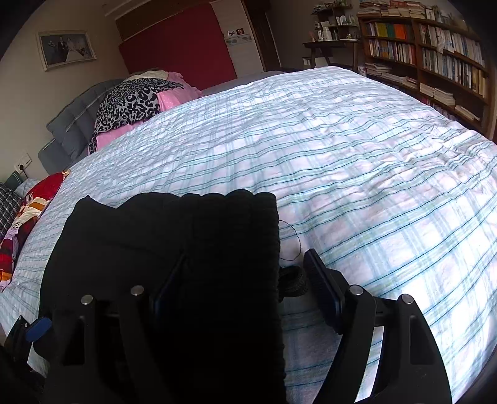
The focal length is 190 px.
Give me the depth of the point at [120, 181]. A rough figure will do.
0.35 meters
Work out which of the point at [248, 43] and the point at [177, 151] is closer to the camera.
the point at [177, 151]
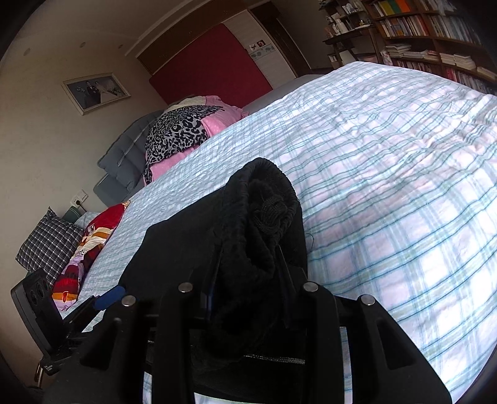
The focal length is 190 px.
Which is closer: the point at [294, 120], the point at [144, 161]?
the point at [294, 120]
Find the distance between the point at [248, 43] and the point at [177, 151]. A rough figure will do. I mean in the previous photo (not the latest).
3.83 meters
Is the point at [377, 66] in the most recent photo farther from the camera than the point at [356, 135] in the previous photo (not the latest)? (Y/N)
Y
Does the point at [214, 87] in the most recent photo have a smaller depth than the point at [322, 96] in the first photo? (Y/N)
N
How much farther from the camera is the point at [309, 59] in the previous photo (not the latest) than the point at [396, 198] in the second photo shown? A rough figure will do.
2.51 meters
